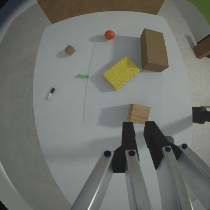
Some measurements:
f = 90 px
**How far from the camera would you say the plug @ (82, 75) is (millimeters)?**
The plug @ (82, 75) sits about 329 mm away.

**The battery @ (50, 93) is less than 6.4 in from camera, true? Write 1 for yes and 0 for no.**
0

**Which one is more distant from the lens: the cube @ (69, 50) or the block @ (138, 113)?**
The more distant is the cube.

